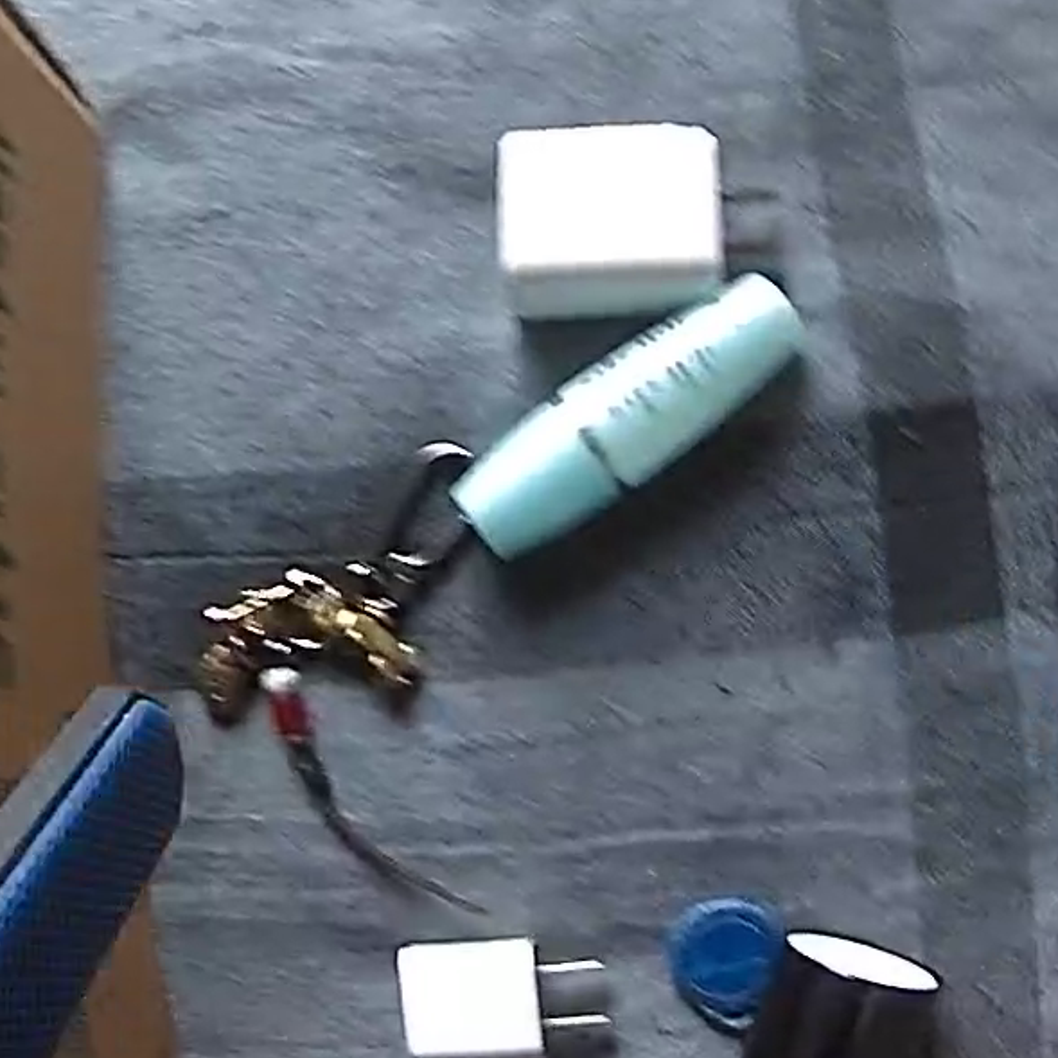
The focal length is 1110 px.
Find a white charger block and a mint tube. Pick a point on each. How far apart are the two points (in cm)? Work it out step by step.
White charger block: pixel (609, 220), depth ≈ 25.3 cm
Mint tube: pixel (636, 417), depth ≈ 24.3 cm
Difference across the image ≈ 4.5 cm
Depth difference = 25.3 - 24.3 = 1.0 cm
Total distance = sqrt(difference across the image^2 + depth difference^2) = sqrt(4.5^2 + 1.0^2) = 4.6 cm
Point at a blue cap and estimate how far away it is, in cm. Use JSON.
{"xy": [721, 947], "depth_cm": 22.6}
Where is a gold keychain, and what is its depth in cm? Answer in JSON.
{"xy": [313, 633], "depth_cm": 24.9}
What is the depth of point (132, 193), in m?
0.28
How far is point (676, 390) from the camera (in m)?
0.24
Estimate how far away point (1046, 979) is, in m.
0.22
